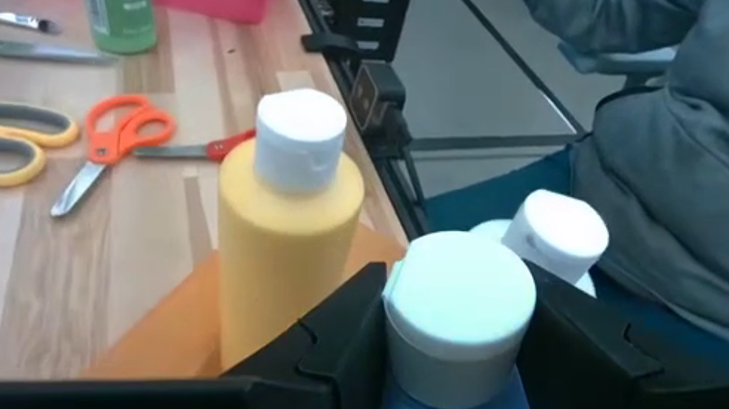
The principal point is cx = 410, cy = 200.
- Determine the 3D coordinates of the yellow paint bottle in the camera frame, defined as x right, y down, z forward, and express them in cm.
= (-3.7, -0.8, 14.7)
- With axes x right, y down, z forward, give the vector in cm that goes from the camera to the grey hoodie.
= (39.6, -5.2, 59.4)
